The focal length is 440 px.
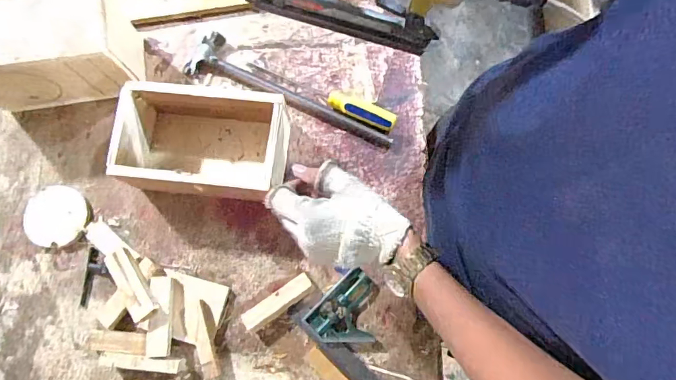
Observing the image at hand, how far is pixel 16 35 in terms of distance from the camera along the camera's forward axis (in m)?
0.503

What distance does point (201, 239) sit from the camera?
57.7 centimetres

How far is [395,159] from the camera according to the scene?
0.602 meters

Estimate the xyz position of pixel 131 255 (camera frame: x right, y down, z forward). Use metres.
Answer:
(-0.260, 0.083, 0.555)

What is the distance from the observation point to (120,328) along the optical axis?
0.543 m

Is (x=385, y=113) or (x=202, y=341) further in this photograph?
(x=385, y=113)

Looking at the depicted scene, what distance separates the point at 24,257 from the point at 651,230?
0.661 metres

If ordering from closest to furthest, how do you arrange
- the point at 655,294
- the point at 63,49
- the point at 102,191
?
1. the point at 655,294
2. the point at 63,49
3. the point at 102,191

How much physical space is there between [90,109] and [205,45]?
18.1 cm

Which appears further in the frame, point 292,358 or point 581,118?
point 292,358

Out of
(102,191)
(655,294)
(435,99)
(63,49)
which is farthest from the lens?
(435,99)

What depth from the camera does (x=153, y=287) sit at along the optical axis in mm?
539

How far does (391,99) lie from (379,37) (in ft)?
0.579

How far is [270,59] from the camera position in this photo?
63.0 centimetres

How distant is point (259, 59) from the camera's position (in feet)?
2.062

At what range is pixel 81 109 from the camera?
0.610 meters

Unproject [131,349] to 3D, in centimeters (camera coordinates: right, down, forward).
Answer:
(-24.7, 19.1, 52.7)

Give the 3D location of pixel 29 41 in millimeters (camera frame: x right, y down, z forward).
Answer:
(-352, -169, 502)

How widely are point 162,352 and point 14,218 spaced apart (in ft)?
0.890

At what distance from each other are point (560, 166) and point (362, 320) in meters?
0.346

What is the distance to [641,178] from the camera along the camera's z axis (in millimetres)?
234

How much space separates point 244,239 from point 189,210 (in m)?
0.083

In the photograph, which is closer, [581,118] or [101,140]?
[581,118]
